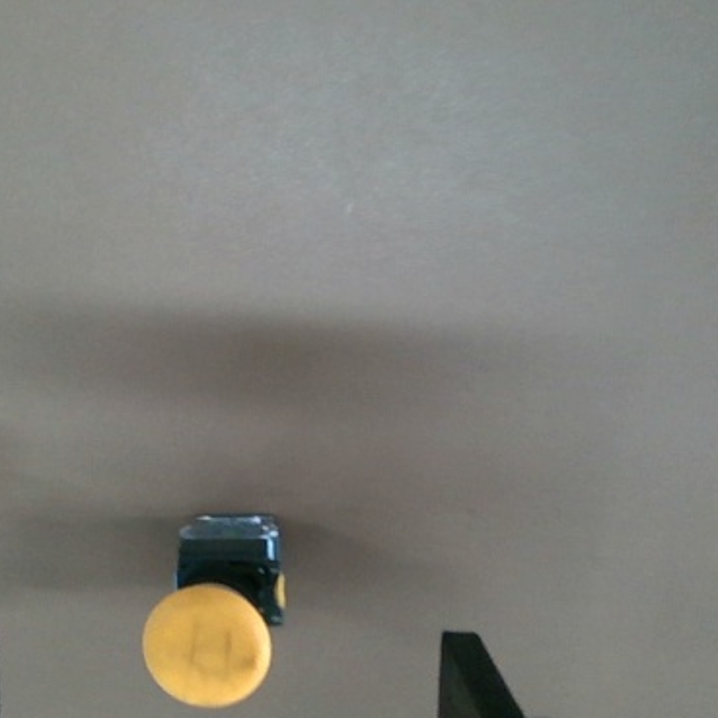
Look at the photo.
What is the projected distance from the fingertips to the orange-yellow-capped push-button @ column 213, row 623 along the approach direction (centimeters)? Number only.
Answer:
6.1
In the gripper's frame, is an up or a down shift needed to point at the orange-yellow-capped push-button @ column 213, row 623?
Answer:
down
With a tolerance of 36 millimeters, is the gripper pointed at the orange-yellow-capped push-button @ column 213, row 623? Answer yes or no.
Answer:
Yes.
